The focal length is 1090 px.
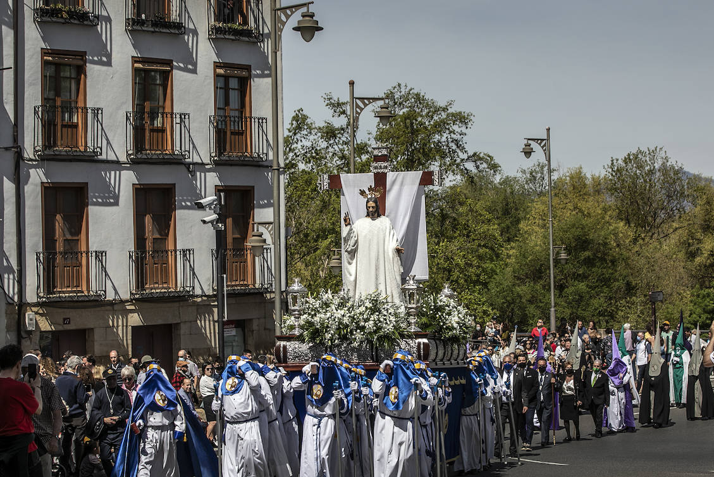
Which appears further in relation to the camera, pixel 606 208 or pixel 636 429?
pixel 606 208

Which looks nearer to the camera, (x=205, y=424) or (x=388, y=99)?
(x=205, y=424)

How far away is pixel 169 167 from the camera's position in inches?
1127

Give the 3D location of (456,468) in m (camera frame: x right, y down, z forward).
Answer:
(1.42, 3.29, 15.55)

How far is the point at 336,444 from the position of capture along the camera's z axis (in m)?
13.8

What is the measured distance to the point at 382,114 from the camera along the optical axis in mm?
24791

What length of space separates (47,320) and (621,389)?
537 inches

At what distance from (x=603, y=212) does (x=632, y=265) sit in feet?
13.3

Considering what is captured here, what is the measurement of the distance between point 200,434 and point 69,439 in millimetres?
2076

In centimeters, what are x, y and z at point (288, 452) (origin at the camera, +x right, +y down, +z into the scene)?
(-92, 286, 1458)

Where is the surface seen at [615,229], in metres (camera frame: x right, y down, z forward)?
(12.53, -0.43, 52.50)

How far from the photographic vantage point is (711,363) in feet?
35.0

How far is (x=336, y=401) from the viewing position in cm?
1401

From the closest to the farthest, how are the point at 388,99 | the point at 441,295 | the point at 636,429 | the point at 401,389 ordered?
the point at 401,389, the point at 441,295, the point at 636,429, the point at 388,99

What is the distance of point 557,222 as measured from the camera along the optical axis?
4921cm

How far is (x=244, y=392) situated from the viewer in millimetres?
14052

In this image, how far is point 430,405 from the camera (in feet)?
45.7

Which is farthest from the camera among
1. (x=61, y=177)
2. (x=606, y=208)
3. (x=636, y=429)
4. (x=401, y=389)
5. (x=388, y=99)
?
(x=606, y=208)

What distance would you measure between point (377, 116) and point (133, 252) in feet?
24.4

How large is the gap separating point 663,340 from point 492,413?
33.5ft

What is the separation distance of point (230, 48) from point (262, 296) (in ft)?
22.4

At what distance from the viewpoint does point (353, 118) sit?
25.5 m
